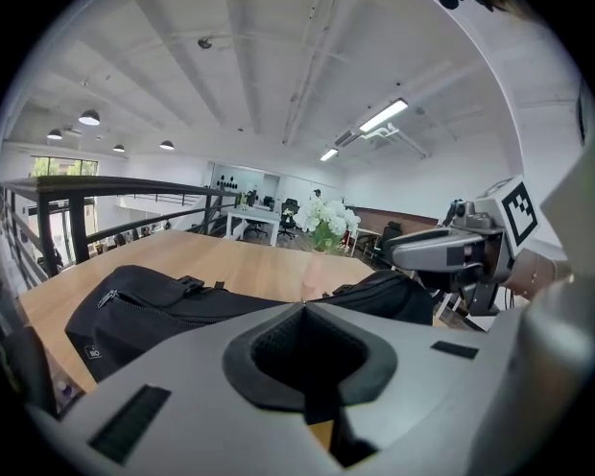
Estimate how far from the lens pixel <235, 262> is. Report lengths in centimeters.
Pixel <235, 262> sits about 53.3 centimeters away.
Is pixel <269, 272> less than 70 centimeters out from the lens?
yes
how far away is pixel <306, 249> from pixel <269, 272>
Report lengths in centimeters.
About 300.5 centimeters.
